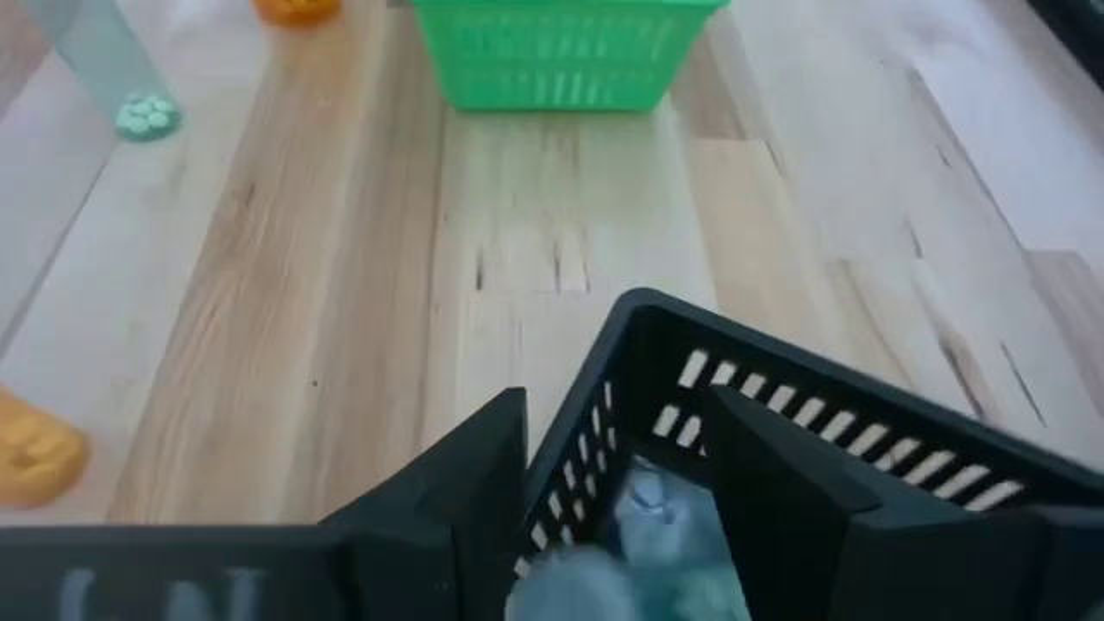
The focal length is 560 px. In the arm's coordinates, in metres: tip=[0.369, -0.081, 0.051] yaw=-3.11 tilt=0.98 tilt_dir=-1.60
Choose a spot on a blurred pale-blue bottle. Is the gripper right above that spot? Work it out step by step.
Blurred pale-blue bottle: at (630, 535)
Going straight down, the gripper lands at: (593, 463)
Gap right in the picture ~ 0.014 m
Gap up in the picture ~ -0.009 m
Picture right, in the arm's axes = (cos(yaw), sin(yaw)) = (cos(-3.11), sin(-3.11)) = (-1.000, -0.032)
Picture up, in the arm's axes = (-sin(yaw), cos(yaw)) = (0.032, -1.000)
Move = gap right * picture right + gap up * picture up = 0.014 * (-1.000, -0.032) + (-0.009) * (0.032, -1.000) = (-0.014, 0.009) m
Target = tip + move = (0.369, -0.081) + (-0.014, 0.009) = (0.355, -0.072) m
Length of the move = sqrt((-0.014)**2 + 0.009**2) = 0.017 m
Lined up (within 0.02 m)? 0.017 < 0.02, so yes
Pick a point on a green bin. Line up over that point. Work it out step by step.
Green bin: at (561, 50)
Going straight down, the gripper lands at: (593, 463)
Gap right in the picture ~ -0.008 m
Gap up in the picture ~ 0.150 m
Picture right, in the arm's axes = (cos(yaw), sin(yaw)) = (cos(-3.11), sin(-3.11)) = (-1.000, -0.032)
Picture up, in the arm's axes = (-sin(yaw), cos(yaw)) = (0.032, -1.000)
Move = gap right * picture right + gap up * picture up = -0.008 * (-1.000, -0.032) + 0.150 * (0.032, -1.000) = (0.013, -0.150) m
Target = tip + move = (0.369, -0.081) + (0.013, -0.150) = (0.382, -0.231) m
Length of the move = sqrt(0.013**2 + (-0.150)**2) = 0.151 m
Lined up to begin with (within 0.02 m)? 0.151 >= 0.02, so no
